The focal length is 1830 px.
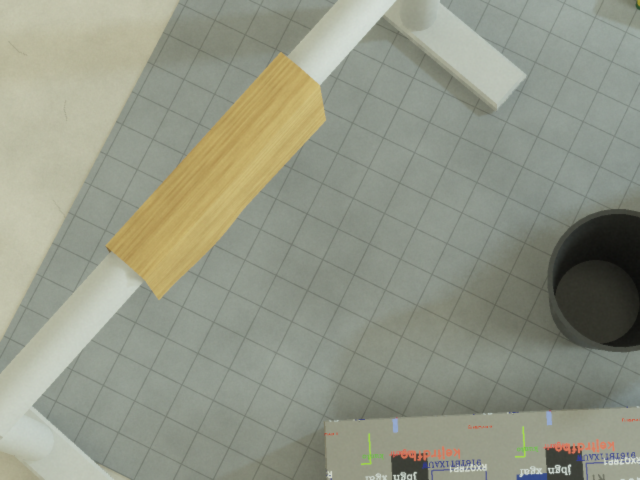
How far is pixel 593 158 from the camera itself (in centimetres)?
118.7

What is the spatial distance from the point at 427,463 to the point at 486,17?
0.303 meters

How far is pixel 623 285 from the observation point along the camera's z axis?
45.99 inches

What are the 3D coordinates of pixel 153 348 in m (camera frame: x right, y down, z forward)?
(-0.106, 0.069, 1.166)

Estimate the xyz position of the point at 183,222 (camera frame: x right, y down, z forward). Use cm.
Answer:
(-7.4, -0.9, 99.0)

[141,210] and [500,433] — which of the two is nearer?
[141,210]

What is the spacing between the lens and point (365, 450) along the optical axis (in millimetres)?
1100

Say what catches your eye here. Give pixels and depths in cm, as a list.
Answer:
- cup [598,281]: 116.9 cm

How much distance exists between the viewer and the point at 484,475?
1.097 meters

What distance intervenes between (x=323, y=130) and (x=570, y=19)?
0.179 metres

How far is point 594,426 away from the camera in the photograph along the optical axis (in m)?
1.102

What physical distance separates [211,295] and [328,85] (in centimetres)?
15.8

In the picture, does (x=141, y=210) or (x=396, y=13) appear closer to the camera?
(x=141, y=210)

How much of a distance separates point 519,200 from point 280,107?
0.789ft

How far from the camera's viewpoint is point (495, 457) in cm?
109.9

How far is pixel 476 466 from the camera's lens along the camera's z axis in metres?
1.098

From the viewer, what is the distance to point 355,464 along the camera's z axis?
1.099m
